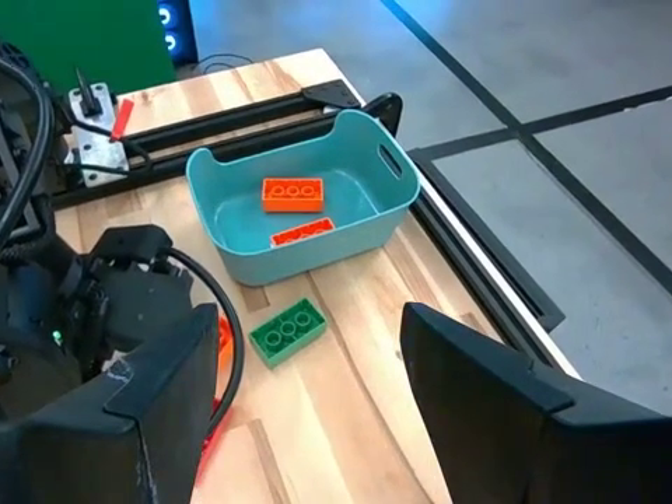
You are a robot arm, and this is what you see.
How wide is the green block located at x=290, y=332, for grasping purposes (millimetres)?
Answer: 37 millimetres
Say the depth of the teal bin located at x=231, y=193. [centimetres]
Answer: 50.8 centimetres
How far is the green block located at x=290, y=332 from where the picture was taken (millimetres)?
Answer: 411 millimetres
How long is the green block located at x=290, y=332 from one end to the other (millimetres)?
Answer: 67 millimetres
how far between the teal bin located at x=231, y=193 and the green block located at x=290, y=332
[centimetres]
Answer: 17.8 centimetres
